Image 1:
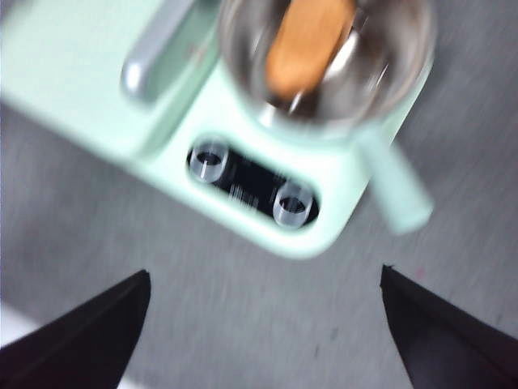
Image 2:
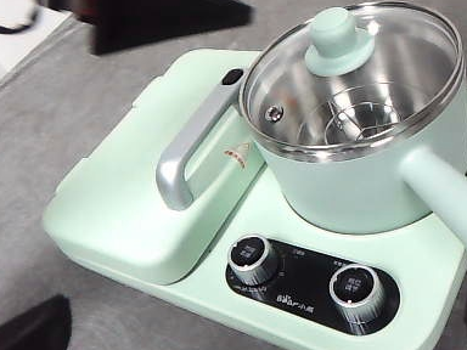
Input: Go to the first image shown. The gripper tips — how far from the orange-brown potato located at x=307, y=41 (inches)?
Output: The orange-brown potato located at x=307, y=41 is located 8.2 inches from the end effector's fingertips.
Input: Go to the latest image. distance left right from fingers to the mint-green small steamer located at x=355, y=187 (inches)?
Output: The left/right gap between the gripper fingers and the mint-green small steamer located at x=355, y=187 measures 2.3 inches to the right.
